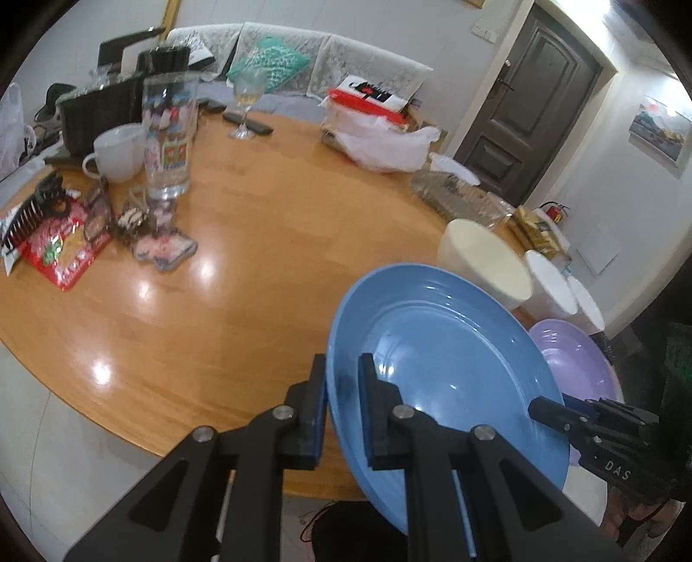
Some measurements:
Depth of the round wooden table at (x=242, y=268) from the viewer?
219mm

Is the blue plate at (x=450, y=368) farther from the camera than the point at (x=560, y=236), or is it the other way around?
The point at (x=560, y=236)

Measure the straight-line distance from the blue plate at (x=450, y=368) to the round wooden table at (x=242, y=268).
187mm

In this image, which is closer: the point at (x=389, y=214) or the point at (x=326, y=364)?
The point at (x=326, y=364)

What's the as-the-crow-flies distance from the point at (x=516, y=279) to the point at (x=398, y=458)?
282mm

